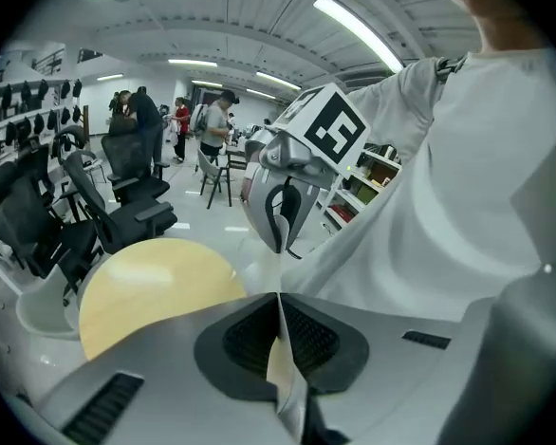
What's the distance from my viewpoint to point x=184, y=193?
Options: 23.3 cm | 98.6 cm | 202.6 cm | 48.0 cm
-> 202.6 cm
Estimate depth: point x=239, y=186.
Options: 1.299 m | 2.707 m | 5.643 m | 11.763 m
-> 2.707 m
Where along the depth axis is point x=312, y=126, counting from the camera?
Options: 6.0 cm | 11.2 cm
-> 11.2 cm
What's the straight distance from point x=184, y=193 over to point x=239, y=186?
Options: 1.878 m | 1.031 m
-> 1.031 m
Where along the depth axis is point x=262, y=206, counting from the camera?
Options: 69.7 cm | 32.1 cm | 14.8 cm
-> 14.8 cm
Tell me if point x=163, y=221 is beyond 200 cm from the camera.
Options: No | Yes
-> No
